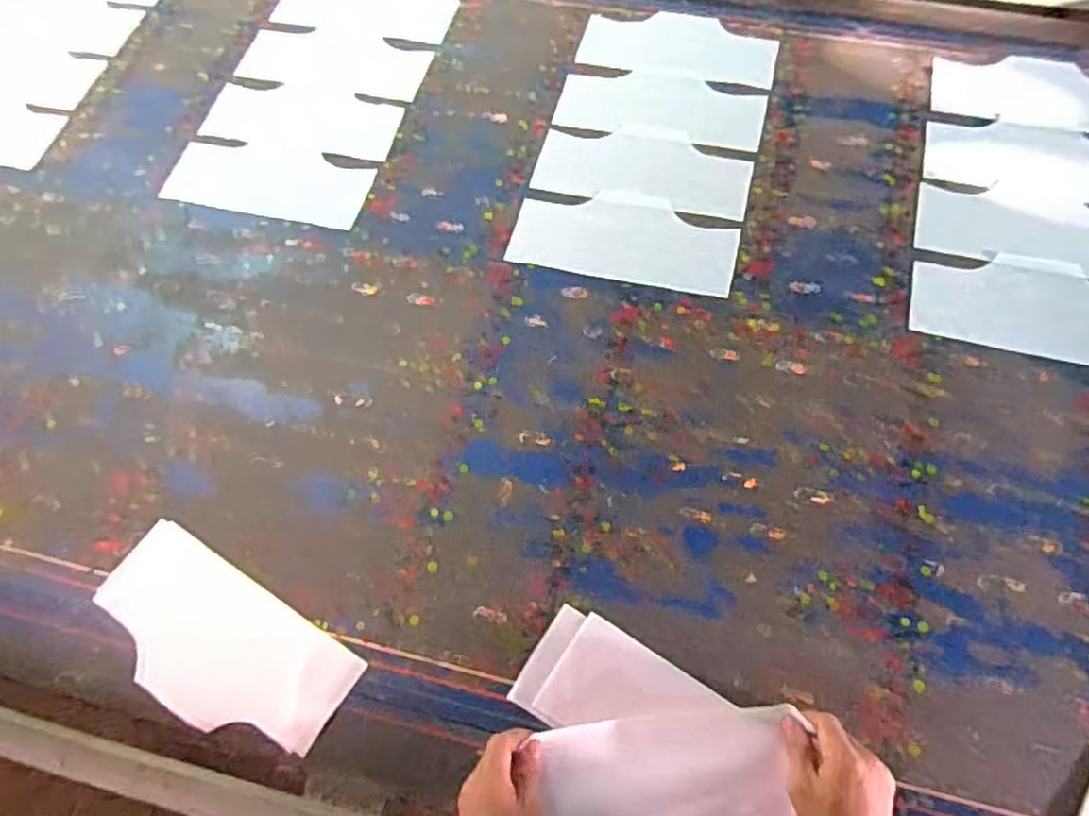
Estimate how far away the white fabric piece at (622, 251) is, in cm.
84.7
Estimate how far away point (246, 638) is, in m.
0.675
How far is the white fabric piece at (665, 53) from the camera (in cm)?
98.9
